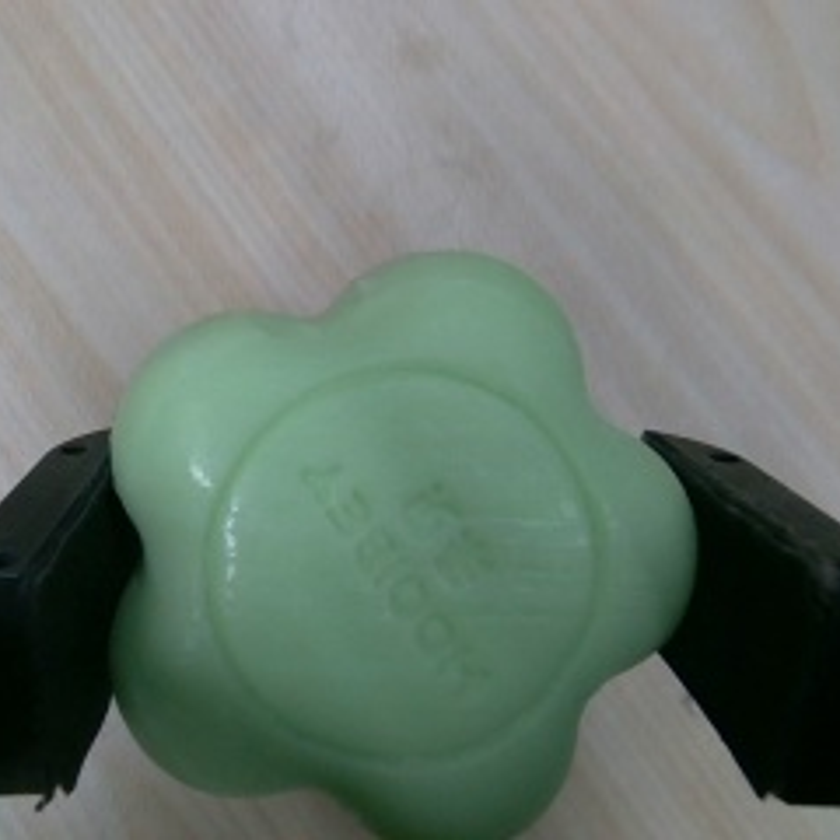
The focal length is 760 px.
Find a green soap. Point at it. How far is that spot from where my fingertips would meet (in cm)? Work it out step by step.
Where the fingertips would meet: pixel (370, 463), depth ≈ 11.2 cm
Green soap: pixel (418, 533), depth ≈ 6.8 cm
Forward = object depth - fingertip depth = 6.8 - 11.2 = -4.4 cm
Right of the fingertips ≈ 0.1 cm
Down from the fingertips ≈ 0.4 cm
Distance = √(forward² + right² + down²) = √((-4.4)² + 0.1² + 0.4²) = 4.4 cm
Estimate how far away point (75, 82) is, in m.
0.134
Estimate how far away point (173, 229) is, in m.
0.135
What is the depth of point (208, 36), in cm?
13.6
